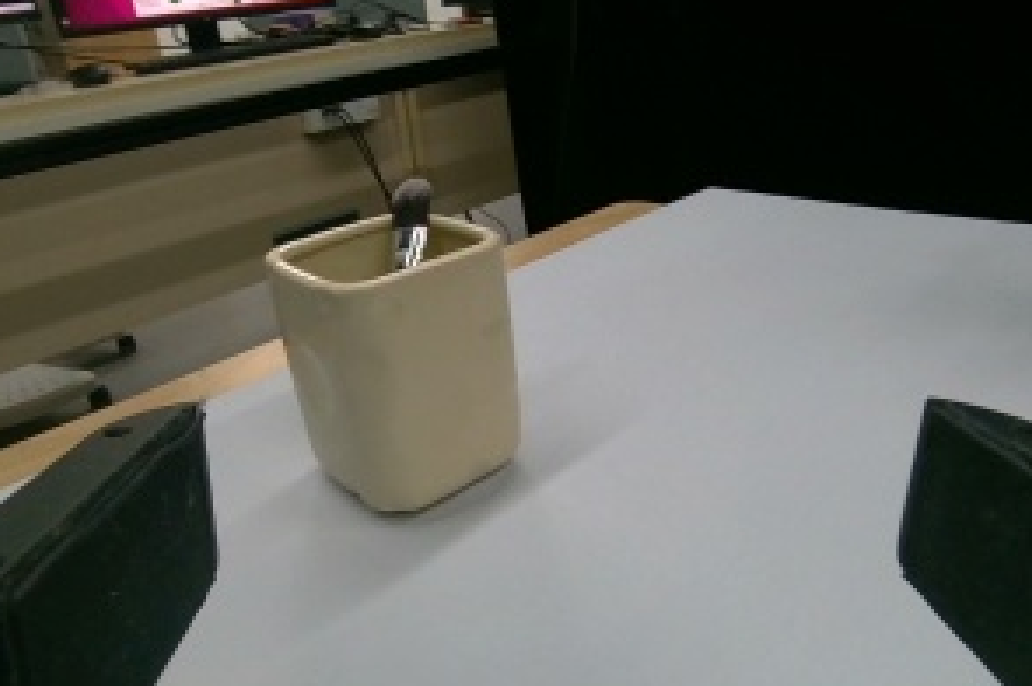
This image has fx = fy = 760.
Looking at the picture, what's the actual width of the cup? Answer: about 9.5 centimetres
